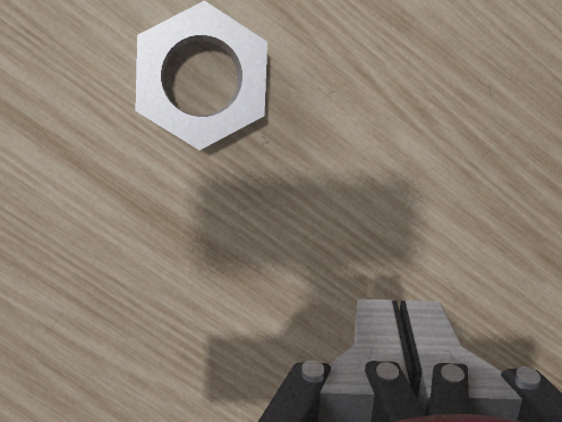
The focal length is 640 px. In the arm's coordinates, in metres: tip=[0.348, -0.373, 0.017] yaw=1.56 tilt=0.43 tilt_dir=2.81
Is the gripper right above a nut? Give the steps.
Nut: pixel (214, 33)
Spot straight below the gripper: (334, 251)
Offset right in the picture ≈ -0.044 m
Offset up in the picture ≈ 0.072 m
Picture right, in the arm's axes = (cos(yaw), sin(yaw)) = (cos(1.56), sin(1.56)) = (0.011, 1.000)
Picture up, in the arm's axes = (-sin(yaw), cos(yaw)) = (-1.000, 0.011)
Move = offset right × picture right + offset up × picture up = -0.044 × (0.011, 1.000) + 0.072 × (-1.000, 0.011) = (-0.072, -0.043) m
New position = tip + move = (0.348, -0.373) + (-0.072, -0.043) = (0.276, -0.416) m
Distance to move = √((-0.072)² + (-0.043)²) = 0.084 m
Lined up (within 0.02 m)? 0.084 ≥ 0.02, so no
